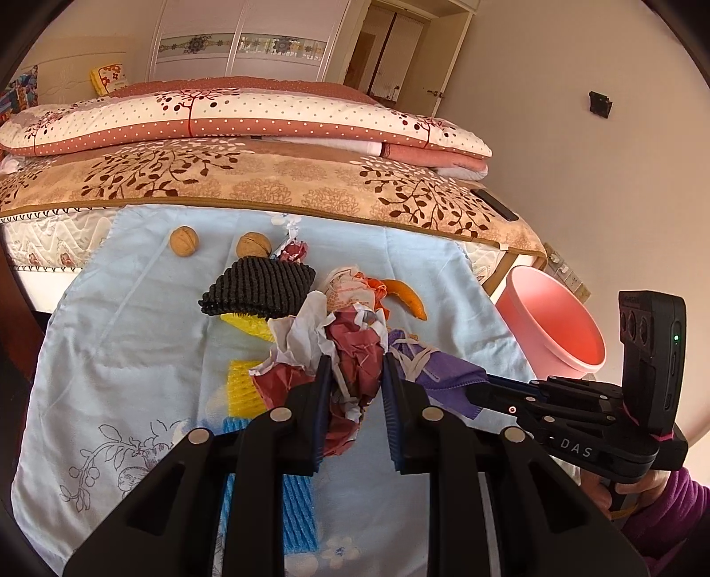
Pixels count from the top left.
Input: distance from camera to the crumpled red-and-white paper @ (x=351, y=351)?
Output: Around 0.121m.
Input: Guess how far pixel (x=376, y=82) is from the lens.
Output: Around 2.733m.
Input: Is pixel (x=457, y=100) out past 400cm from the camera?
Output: No.
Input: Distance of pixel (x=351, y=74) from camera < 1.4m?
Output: No.
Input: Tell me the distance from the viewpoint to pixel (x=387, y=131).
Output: Around 0.600m.
